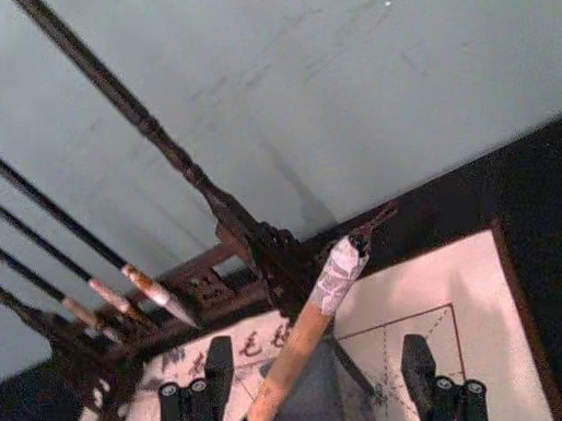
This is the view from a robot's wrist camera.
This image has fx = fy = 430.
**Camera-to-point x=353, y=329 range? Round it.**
0.33 meters.

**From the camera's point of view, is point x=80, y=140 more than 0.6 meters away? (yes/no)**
No.

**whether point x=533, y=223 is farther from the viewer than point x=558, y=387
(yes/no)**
Yes.

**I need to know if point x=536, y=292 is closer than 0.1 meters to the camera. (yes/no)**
No.

